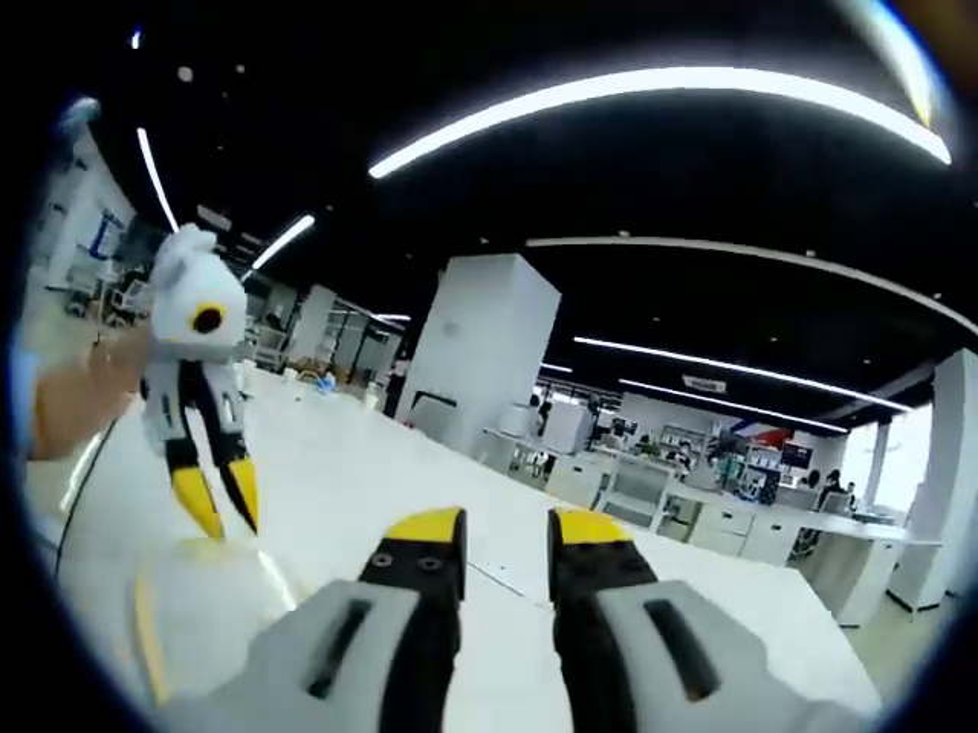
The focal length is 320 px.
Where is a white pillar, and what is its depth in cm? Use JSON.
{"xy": [483, 339], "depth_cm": 323.6}
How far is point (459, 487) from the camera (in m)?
0.850
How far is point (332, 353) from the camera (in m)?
5.038
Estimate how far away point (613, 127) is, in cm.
153.6
